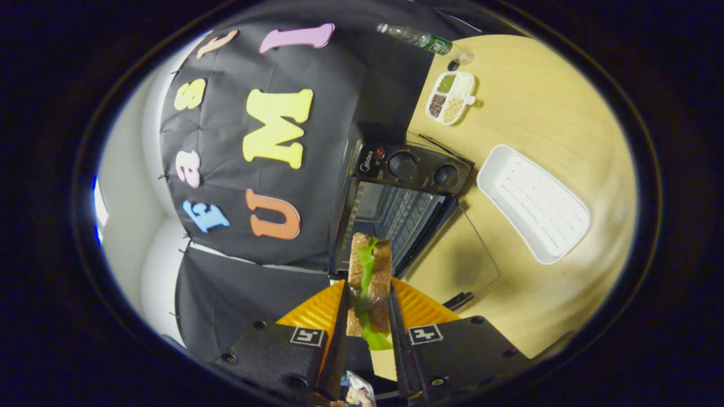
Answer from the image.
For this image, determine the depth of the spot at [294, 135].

59.8 cm

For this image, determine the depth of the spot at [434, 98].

35.7 cm

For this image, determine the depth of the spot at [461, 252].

26.8 cm

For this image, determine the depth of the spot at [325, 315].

8.4 cm

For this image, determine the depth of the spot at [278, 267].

106.1 cm

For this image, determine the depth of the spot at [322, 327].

7.1 cm

